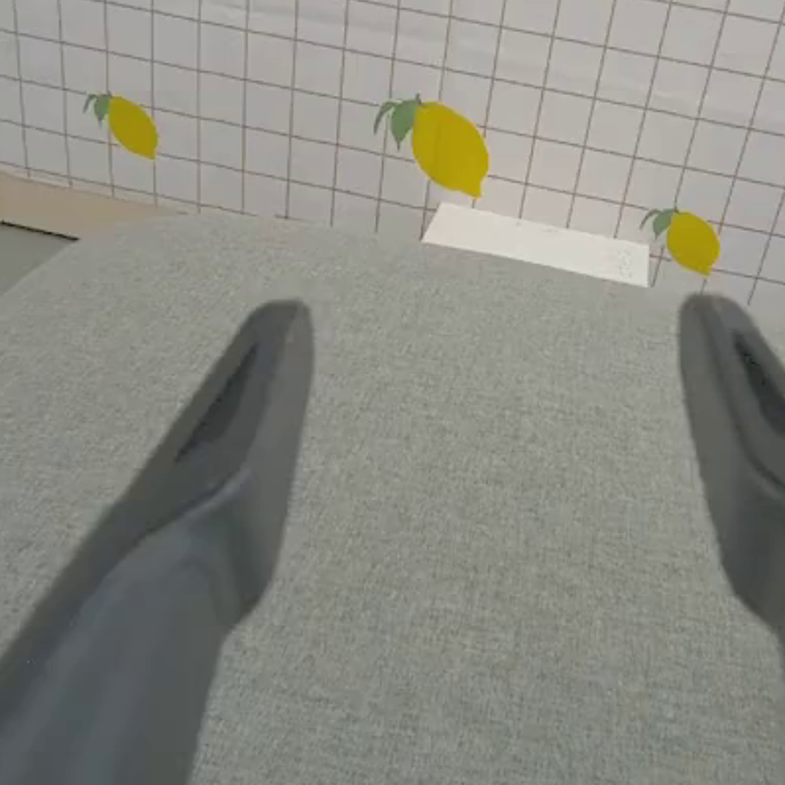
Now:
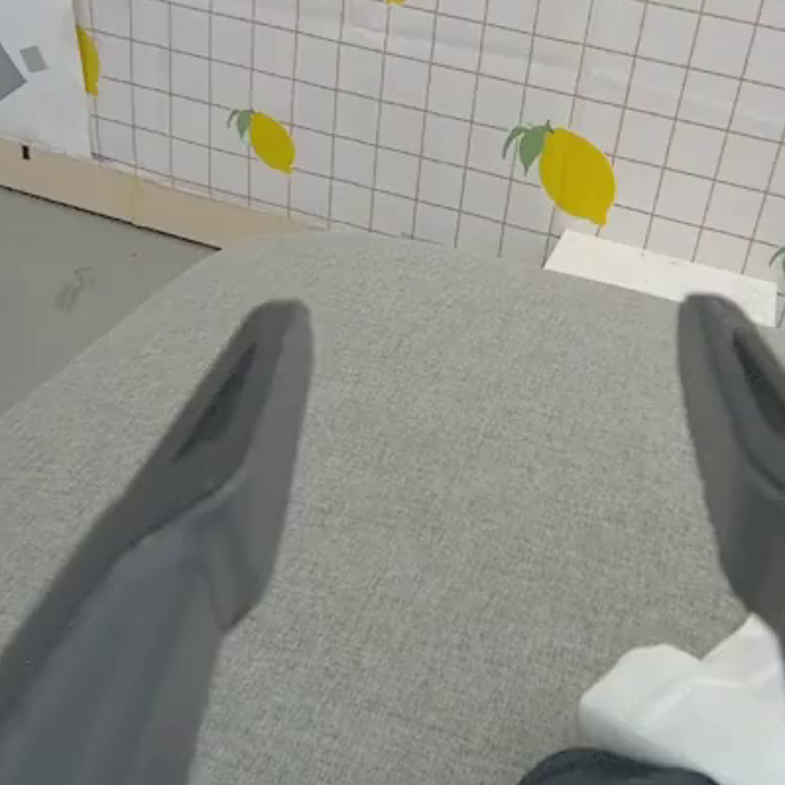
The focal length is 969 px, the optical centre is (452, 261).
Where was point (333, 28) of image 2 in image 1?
[191, 6]
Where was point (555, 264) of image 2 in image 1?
[432, 237]
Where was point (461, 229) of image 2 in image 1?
[336, 207]
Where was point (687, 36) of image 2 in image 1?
[550, 5]
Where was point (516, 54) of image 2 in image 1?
[382, 28]
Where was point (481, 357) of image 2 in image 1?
[357, 335]
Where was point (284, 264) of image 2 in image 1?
[149, 251]
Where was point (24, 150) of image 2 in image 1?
out of view
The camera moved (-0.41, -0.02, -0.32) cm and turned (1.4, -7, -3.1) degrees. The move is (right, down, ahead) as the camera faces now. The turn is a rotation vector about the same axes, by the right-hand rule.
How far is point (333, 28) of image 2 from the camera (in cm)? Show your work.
In image 1: (191, 6)
Lens distortion: small
Corrected for the turn = (191, 6) rotated by (-1.4, 7, 3.1) degrees = (329, 27)
Shift in x = 329 - 333 = -4 px, too small to triangulate
Depth ≈ 98.5 cm
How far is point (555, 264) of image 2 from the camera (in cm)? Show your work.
In image 1: (432, 237)
Lens distortion: small
Corrected for the turn = (432, 237) rotated by (-1.4, 7, 3.1) degrees = (551, 263)
Shift in x = 551 - 555 = -4 px, too small to triangulate
Depth ≈ 94.5 cm
